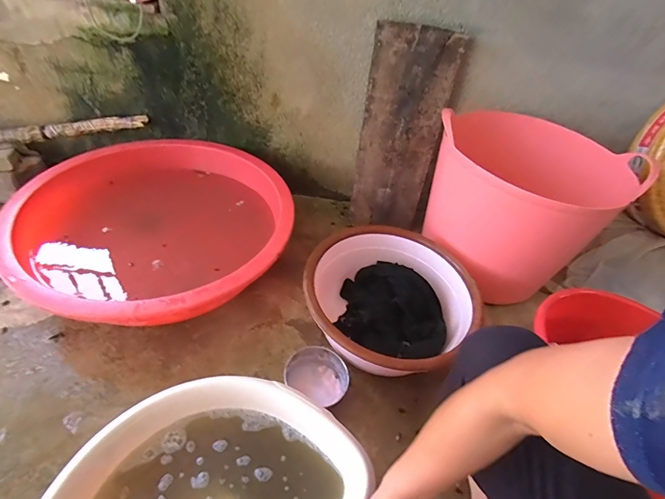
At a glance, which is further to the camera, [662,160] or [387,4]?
[662,160]

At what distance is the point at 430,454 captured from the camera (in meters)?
0.401

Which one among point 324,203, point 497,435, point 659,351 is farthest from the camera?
point 324,203

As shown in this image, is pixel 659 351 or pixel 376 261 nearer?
pixel 659 351

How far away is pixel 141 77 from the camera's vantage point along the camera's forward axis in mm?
1069

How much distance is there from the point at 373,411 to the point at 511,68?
104.1cm

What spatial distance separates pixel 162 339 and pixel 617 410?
870mm

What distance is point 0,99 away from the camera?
1123 mm

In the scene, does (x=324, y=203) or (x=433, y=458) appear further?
(x=324, y=203)

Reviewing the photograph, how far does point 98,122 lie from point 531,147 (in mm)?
1343

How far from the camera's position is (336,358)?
2.694 ft

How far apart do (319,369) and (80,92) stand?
107.2 centimetres

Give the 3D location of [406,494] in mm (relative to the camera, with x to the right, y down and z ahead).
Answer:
(87, 287, 429)

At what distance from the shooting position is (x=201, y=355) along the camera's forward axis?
837mm

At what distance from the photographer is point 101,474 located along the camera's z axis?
53.9cm

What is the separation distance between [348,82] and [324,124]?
5.95 inches

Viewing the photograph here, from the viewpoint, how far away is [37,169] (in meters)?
1.132

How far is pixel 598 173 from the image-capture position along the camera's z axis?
104.3 centimetres

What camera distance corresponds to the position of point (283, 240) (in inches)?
35.05

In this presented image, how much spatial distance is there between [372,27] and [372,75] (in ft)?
0.378

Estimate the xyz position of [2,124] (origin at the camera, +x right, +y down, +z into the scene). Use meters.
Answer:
(-1.070, -0.404, 1.182)

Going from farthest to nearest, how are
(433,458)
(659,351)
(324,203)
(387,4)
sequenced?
(324,203) > (387,4) > (433,458) > (659,351)

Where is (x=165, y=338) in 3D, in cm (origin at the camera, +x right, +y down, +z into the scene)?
(-39.4, 21.1, 86.2)
